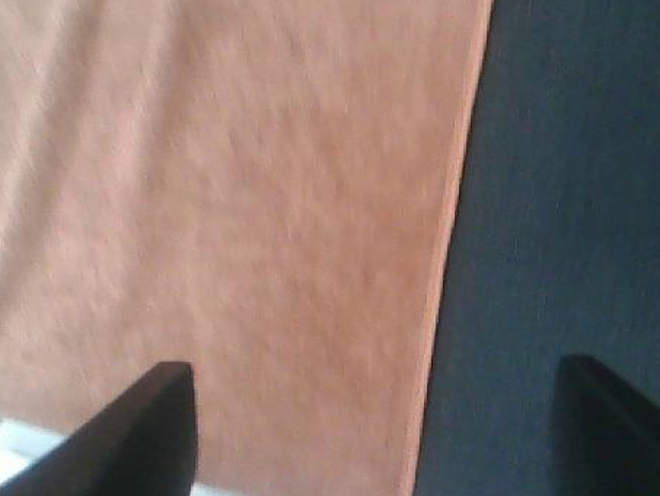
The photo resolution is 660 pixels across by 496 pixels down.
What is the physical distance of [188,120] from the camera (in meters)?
0.25

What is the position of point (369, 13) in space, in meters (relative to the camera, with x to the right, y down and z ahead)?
(0.012, -0.071, 0.220)

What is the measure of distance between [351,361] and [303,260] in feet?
0.12

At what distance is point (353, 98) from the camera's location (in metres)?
0.23

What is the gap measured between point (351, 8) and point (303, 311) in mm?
101

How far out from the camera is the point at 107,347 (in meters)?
0.28

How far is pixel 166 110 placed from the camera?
0.829ft

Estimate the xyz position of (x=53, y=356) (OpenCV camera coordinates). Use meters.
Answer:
(-0.108, 0.042, 0.294)

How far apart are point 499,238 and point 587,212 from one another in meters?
0.03

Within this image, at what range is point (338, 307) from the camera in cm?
24.6

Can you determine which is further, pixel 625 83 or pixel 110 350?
pixel 110 350

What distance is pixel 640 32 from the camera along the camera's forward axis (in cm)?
19.4

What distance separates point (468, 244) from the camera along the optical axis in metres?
0.23

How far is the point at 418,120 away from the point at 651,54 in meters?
0.07

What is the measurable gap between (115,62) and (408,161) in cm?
10.9

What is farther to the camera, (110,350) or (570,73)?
(110,350)

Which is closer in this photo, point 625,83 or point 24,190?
point 625,83

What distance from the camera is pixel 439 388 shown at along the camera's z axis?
239 mm

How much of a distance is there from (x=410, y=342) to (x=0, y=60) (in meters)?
0.18

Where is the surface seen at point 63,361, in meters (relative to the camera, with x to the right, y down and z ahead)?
(-0.103, 0.044, 0.293)

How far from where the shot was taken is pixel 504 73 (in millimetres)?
210
